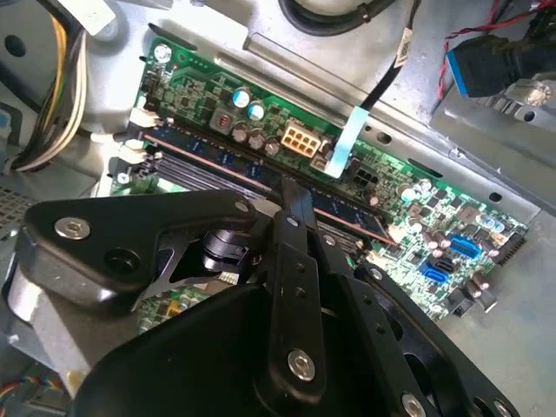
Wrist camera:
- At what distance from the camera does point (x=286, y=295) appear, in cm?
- 7.9 cm.
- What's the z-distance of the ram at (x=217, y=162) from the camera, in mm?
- 162 mm.
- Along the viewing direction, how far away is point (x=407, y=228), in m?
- 0.214 m.
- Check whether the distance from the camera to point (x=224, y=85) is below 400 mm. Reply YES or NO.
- YES.
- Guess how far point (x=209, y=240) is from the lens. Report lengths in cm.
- 10.6 cm.
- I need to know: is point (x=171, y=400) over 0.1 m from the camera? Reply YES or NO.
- NO.
